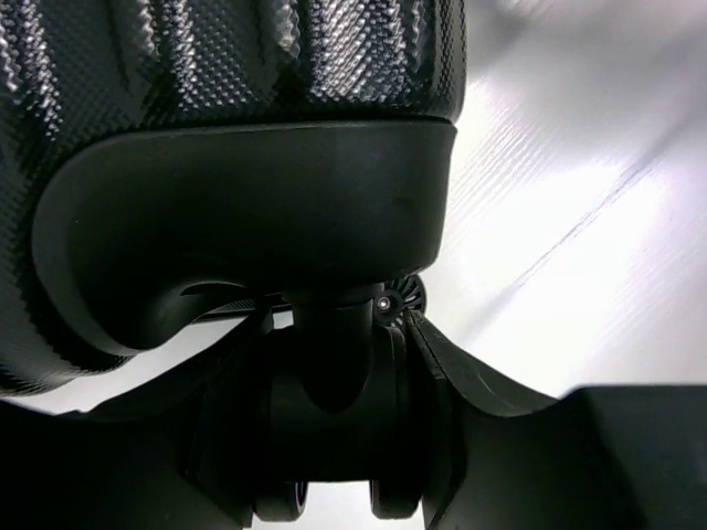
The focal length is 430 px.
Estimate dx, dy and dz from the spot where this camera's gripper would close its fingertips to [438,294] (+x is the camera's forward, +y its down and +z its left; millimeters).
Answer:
(136, 0, -60)

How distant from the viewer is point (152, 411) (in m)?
0.066

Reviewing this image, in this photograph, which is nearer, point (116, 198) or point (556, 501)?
point (556, 501)

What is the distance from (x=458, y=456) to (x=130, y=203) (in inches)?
2.76

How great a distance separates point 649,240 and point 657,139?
6.4cm

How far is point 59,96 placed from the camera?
0.229 feet

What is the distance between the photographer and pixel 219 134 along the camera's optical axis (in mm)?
72

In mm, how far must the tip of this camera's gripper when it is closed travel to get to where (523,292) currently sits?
180

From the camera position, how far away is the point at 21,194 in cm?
7.3

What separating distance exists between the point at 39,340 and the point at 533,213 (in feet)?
0.873

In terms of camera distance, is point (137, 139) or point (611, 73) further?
point (611, 73)

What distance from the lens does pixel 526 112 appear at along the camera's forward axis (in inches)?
10.53

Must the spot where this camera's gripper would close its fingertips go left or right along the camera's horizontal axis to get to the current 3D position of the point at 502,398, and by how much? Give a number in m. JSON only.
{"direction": "right", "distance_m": 0.031}

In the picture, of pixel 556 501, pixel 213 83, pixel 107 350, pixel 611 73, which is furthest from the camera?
pixel 611 73

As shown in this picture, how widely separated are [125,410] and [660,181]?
0.320 m

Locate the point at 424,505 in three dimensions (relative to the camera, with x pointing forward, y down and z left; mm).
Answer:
(102, 57, -16)

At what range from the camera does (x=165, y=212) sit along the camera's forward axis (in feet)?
0.255

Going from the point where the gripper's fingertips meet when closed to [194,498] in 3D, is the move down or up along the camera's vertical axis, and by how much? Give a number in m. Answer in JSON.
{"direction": "down", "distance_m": 0.022}

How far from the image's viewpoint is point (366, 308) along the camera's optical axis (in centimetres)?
9.6

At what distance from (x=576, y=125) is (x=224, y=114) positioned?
10.28 inches

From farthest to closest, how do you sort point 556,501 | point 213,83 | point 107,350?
point 107,350
point 213,83
point 556,501

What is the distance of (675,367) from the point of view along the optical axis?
29.8 cm

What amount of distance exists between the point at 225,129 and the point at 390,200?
0.100 feet

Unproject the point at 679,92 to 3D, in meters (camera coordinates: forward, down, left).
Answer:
(0.267, -0.108, -0.200)

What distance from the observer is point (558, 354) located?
29.4 centimetres

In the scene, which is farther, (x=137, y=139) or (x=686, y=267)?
(x=686, y=267)

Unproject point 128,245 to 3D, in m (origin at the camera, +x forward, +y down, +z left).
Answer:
(0.080, -0.004, 0.042)
